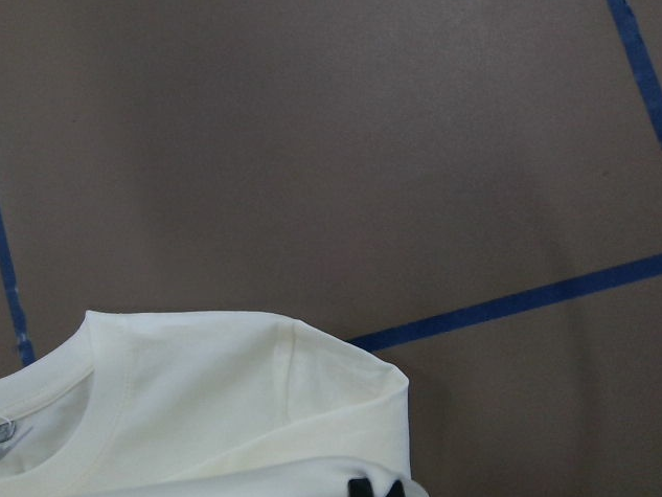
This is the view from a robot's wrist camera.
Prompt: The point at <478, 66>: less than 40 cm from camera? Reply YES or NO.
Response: YES

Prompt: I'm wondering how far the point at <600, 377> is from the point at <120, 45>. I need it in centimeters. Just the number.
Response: 34.6

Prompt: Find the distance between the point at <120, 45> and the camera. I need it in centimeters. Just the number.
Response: 31.4

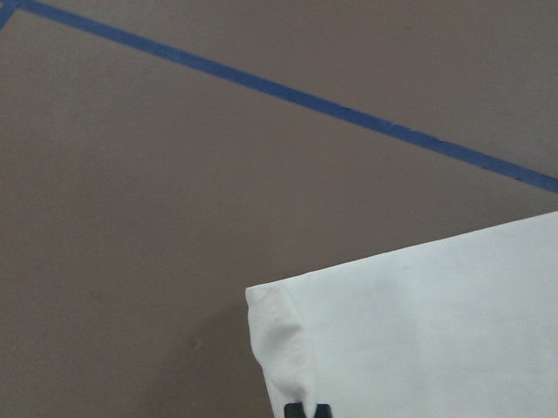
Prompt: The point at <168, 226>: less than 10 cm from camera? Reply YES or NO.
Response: NO

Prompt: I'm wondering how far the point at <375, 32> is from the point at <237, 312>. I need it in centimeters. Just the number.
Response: 20.1

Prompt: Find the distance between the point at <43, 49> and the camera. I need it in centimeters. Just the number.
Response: 25.5

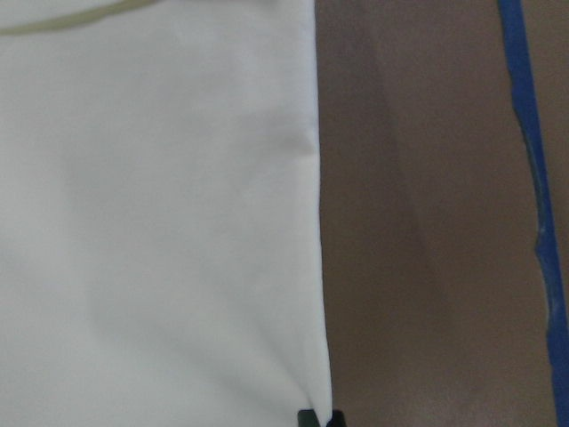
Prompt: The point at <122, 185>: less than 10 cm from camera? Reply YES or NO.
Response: NO

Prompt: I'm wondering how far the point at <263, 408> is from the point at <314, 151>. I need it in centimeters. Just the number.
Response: 12.3

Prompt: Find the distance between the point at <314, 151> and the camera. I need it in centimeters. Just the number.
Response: 18.9

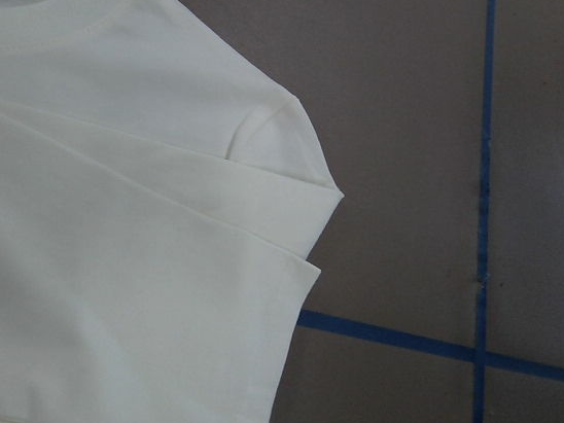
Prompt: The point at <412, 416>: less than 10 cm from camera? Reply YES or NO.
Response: NO

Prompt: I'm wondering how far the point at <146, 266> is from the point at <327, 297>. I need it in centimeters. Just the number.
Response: 11.0

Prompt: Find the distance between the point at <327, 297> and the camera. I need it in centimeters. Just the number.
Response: 29.3

